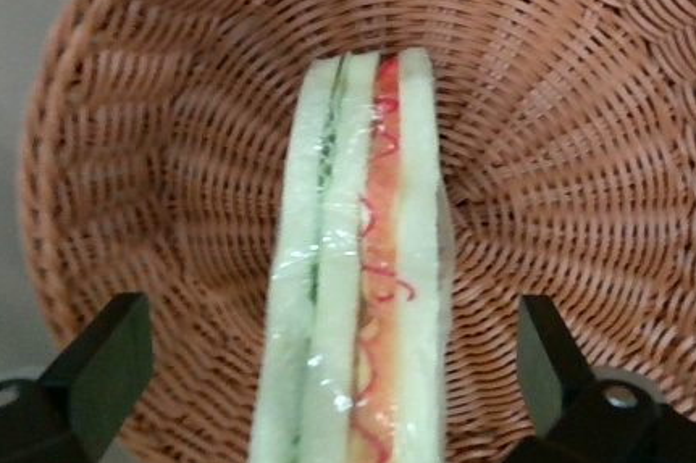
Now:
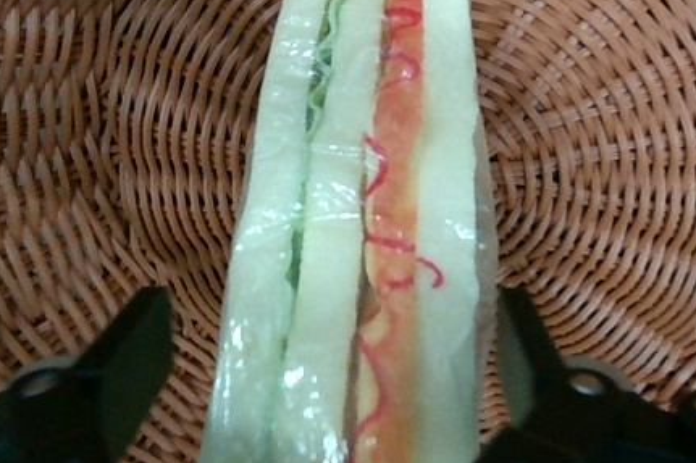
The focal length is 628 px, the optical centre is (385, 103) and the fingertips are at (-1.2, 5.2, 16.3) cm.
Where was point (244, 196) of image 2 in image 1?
[277, 240]
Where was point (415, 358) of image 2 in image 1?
[396, 347]
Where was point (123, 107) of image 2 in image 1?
[179, 171]
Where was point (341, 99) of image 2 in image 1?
[343, 169]
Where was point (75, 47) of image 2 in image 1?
[144, 128]
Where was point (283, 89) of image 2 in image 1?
[301, 162]
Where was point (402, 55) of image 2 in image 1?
[385, 135]
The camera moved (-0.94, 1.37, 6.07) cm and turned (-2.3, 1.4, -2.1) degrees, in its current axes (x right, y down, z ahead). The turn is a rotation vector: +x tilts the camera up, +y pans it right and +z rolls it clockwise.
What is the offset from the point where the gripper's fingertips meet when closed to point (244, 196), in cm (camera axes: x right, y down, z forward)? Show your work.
In image 1: (277, 240)
Lens distortion: small, but the shift is too small to rely on once the turn is undone
Depth by eye ≈ 14.3 cm
Right of the camera = (x − centre x) × depth / focal length = (244 − 385) × 14.3 / 628 = -3.2 cm
Down from the camera = (y − centre y) × depth / focal length = (196 − 103) × 14.3 / 628 = 2.1 cm
From the fingertips = (right, down, depth) − fingertips = (-3.2, 2.1, 14.3) − (-1.2, 5.2, 16.3) = (-2.0, -3.1, -2.0) cm
Would closing now pinch that exact spot? no
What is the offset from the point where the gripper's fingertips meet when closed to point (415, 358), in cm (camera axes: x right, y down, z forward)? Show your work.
In image 1: (396, 347)
Lens distortion: small
With the camera's turn undone = (396, 347) rotated by (2.3, -1.4, 2.1) degrees = (372, 318)
Disparity in x = 372 − 415 = -43 px
Pixels from centre = 372 − 385 = -13 px
Depth = (focal length × move right − pixels from centre × move ahead) / disparity = (628 × (-0.94) − (-13) × 6.07) / (-43) = (-590.32 − (-78.91)) / (-43) = -511.41 / (-43) = 11.9 cm
Right of the camera = (x − centre x) × depth / focal length = (415 − 385) × 11.9 / 628 = 0.6 cm
Down from the camera = (y − centre y) × depth / focal length = (358 − 103) × 11.9 / 628 = 4.8 cm
From the fingertips = (right, down, depth) − fingertips = (0.6, 4.8, 11.9) − (-1.2, 5.2, 16.3) = (1.8, -0.4, -4.4) cm
Would closing now pinch that exact spot? maybe
